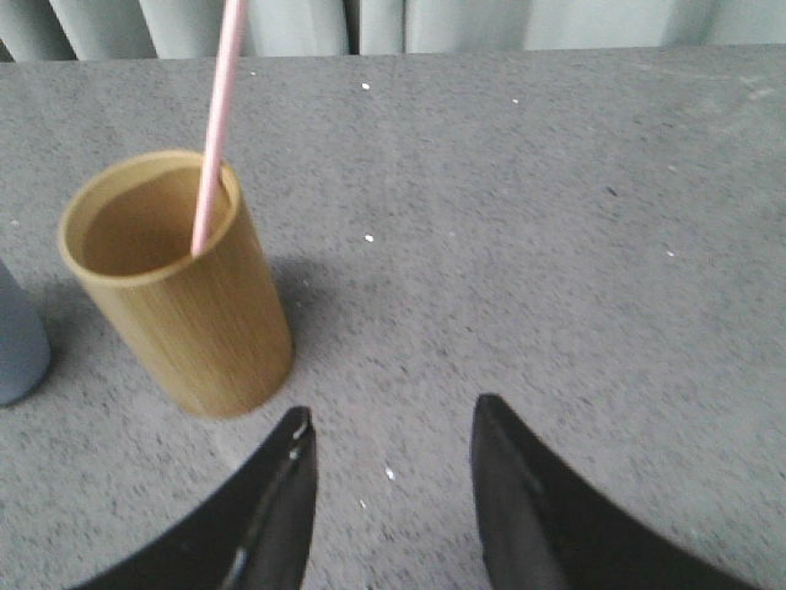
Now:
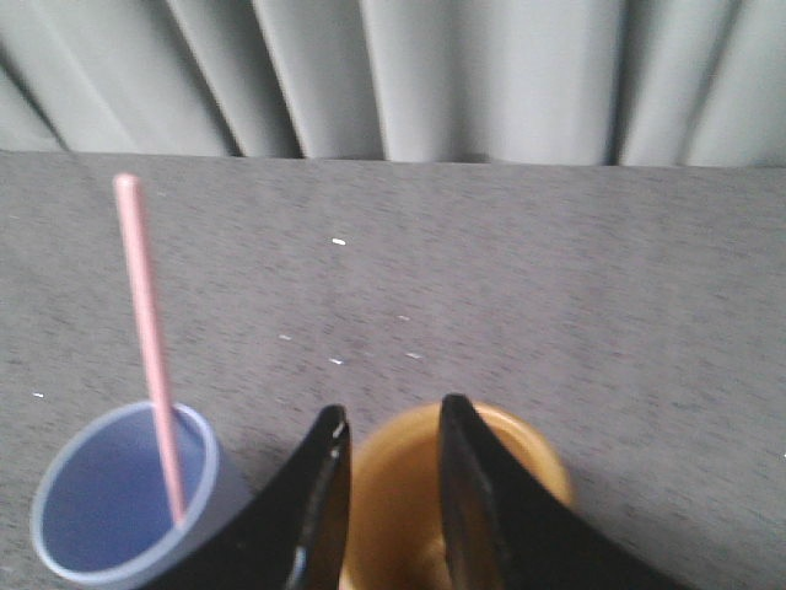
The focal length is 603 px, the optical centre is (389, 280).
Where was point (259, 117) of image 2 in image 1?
[30, 21]
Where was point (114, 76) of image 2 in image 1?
out of view
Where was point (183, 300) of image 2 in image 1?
out of view
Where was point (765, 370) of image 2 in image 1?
[451, 185]
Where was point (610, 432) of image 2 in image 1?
[338, 237]
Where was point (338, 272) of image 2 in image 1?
[112, 148]
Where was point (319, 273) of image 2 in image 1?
[94, 151]
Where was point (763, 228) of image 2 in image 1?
[461, 94]
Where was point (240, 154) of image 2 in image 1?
[14, 61]
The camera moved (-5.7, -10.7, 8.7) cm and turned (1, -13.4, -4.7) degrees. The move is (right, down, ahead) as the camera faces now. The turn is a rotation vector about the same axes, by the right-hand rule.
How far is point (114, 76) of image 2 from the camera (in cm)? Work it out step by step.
In image 1: out of view, so can't triangulate
Estimated depth ~ 54.0 cm
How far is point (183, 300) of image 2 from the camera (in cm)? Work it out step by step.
In image 1: out of view, so can't triangulate
Estimated depth ~ 47.1 cm
